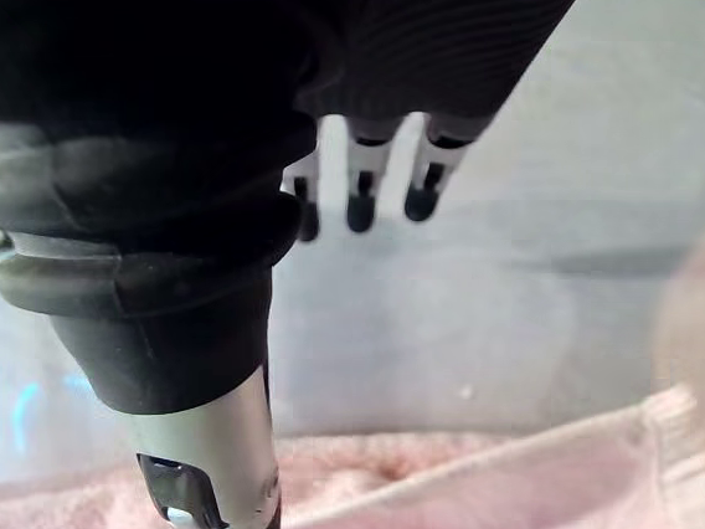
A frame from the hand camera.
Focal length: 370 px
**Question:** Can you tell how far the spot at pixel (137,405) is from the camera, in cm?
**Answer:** 7.2cm.

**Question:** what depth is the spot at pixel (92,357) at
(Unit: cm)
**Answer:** 6.5cm.

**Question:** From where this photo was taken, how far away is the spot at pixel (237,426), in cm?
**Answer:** 8.3cm.

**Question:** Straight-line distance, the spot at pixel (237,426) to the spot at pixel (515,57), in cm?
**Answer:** 10.0cm.

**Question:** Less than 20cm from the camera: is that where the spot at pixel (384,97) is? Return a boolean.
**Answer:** True

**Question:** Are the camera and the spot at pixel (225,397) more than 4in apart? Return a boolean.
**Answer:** False

